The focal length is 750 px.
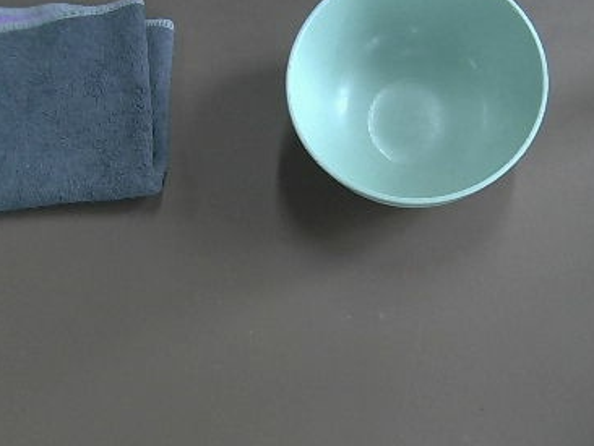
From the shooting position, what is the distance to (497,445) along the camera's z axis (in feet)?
1.273

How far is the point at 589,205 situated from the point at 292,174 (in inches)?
6.73

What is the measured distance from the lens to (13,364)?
434 millimetres

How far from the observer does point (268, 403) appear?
409 mm

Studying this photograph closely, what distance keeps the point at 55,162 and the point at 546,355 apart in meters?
0.300

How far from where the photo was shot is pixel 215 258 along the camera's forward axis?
435 millimetres

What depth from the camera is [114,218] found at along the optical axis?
44.9cm

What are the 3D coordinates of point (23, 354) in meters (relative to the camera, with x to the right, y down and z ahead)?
(-0.154, 0.075, 0.435)

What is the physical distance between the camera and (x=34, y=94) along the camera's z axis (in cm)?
46.7

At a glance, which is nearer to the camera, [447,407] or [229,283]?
[447,407]

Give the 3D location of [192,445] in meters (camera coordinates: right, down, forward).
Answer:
(-0.057, 0.121, 0.409)

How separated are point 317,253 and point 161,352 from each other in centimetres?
10.3

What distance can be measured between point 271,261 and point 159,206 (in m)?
0.075

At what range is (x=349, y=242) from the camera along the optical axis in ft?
1.401

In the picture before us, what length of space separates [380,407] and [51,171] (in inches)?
9.15

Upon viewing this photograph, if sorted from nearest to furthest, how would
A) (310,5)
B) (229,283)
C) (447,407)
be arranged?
1. (447,407)
2. (229,283)
3. (310,5)

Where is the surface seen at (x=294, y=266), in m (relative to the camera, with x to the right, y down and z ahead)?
(-0.001, 0.025, 0.428)

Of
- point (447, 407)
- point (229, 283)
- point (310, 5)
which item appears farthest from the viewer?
point (310, 5)

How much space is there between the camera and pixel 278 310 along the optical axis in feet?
1.385

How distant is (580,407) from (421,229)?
130 millimetres

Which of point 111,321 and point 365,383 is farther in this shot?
point 111,321

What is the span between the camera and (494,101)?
0.412m

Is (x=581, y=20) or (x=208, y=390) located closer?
(x=208, y=390)
